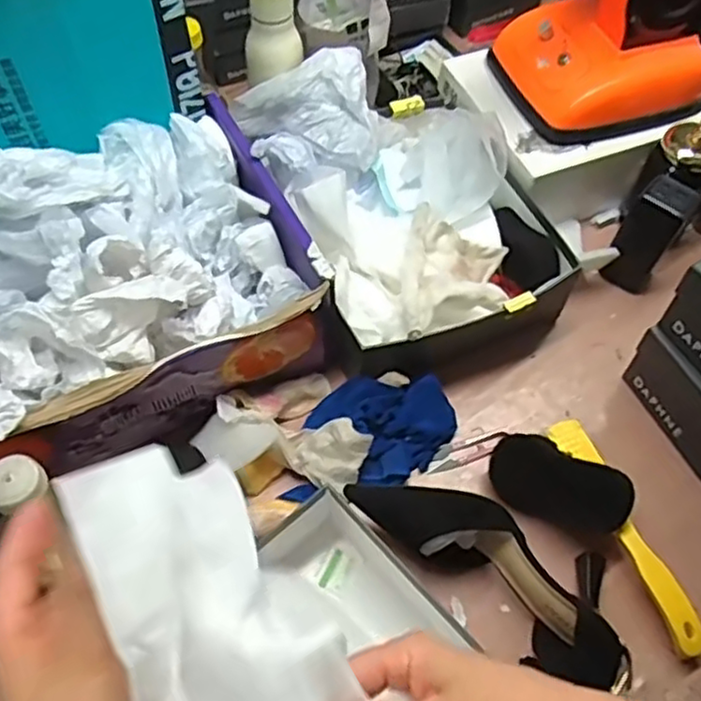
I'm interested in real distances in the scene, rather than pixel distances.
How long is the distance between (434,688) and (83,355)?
15.61 inches

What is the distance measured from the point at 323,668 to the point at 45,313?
15.08 inches

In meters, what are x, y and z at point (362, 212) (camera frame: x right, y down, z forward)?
(0.014, -0.160, 0.813)

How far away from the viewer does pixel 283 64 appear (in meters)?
0.815

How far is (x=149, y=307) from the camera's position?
635mm

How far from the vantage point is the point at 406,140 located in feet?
2.791

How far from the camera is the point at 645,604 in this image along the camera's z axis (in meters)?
0.632

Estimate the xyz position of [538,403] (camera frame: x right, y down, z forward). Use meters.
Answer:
(0.199, 0.056, 0.745)

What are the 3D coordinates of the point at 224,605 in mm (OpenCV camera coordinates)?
(-62, 126, 345)

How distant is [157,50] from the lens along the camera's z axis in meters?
0.685

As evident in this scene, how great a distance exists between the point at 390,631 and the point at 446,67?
0.658 metres

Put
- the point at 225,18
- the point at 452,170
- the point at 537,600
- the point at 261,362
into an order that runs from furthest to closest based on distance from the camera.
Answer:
the point at 225,18 → the point at 452,170 → the point at 261,362 → the point at 537,600

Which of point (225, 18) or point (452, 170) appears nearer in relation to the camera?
point (452, 170)

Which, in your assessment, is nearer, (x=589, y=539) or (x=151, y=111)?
(x=589, y=539)

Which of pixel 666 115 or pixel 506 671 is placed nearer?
pixel 506 671

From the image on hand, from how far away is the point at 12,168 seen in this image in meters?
0.621

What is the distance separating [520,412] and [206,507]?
42.0 centimetres

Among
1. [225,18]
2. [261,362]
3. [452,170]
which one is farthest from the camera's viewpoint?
[225,18]

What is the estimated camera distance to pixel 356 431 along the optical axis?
2.196 feet

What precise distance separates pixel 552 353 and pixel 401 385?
0.193m

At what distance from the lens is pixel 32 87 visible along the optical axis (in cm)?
65.4

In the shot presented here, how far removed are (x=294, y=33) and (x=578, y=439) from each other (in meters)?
0.542

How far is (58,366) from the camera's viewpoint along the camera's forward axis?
604 mm
